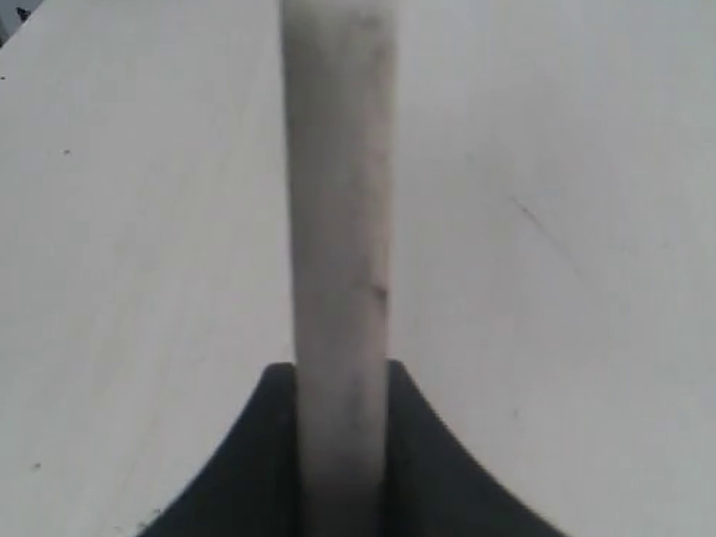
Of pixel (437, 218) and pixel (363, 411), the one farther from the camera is pixel (437, 218).
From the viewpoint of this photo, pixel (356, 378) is 3.1 in away.
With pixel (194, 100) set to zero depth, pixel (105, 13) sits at 3.0 in.
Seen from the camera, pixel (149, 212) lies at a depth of 14.4 in.
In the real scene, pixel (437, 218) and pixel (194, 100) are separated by 6.9 in, point to point.
